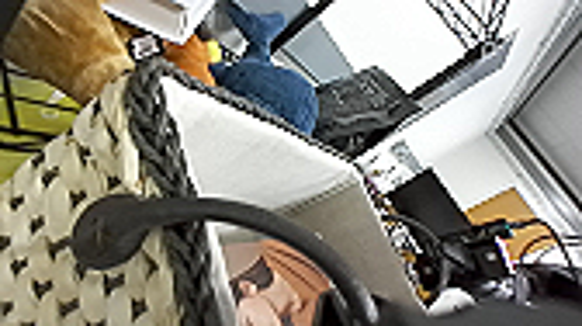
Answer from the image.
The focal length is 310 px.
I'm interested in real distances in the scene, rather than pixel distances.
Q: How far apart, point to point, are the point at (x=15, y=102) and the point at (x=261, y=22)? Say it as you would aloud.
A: Forty-seven centimetres.
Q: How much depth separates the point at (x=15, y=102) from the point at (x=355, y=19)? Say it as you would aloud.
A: Fifty-four centimetres.
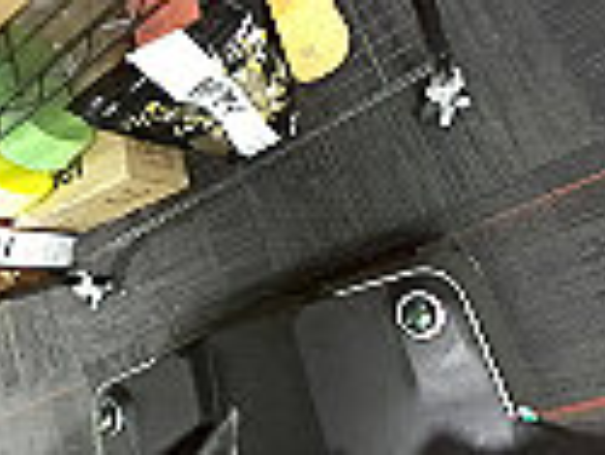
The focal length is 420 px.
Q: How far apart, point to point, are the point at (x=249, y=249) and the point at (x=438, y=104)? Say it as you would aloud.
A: Forty-seven centimetres.
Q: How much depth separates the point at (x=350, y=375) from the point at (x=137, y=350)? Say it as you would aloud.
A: Forty-eight centimetres.
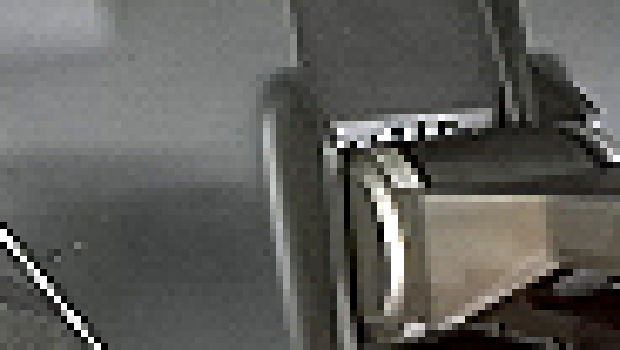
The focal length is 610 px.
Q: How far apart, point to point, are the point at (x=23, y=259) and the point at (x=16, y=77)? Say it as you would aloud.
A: Eleven centimetres.
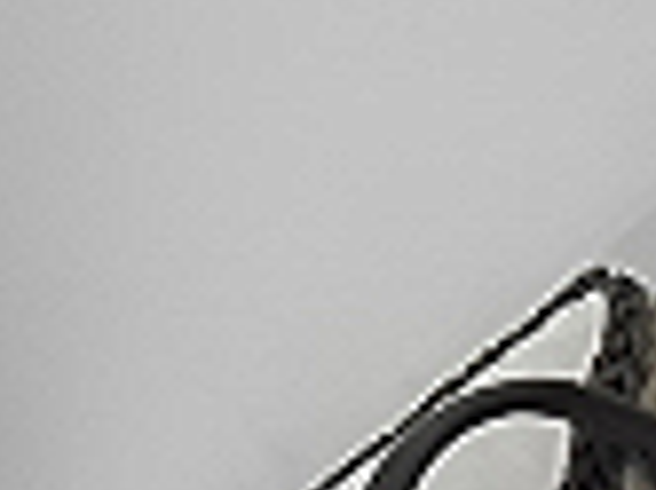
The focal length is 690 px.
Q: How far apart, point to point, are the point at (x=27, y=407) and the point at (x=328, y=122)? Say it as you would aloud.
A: Fifty-nine centimetres.
